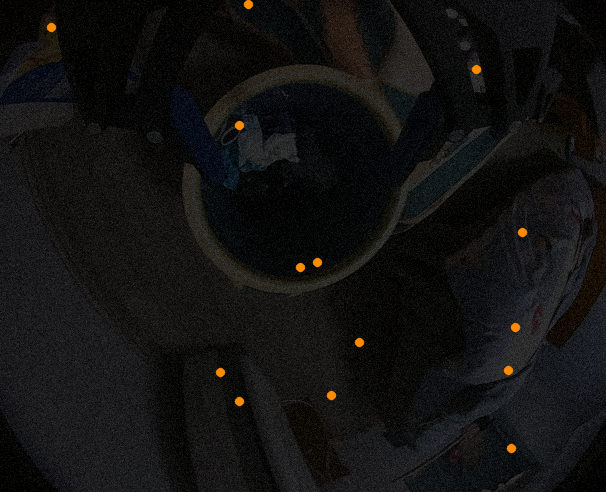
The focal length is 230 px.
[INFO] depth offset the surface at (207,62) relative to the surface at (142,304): -19 centimeters
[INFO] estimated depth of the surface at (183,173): 18 centimeters
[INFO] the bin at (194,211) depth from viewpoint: 20 centimeters
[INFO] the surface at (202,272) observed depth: 53 centimeters
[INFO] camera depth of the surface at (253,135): 31 centimeters
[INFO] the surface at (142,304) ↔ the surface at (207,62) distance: 60 centimeters
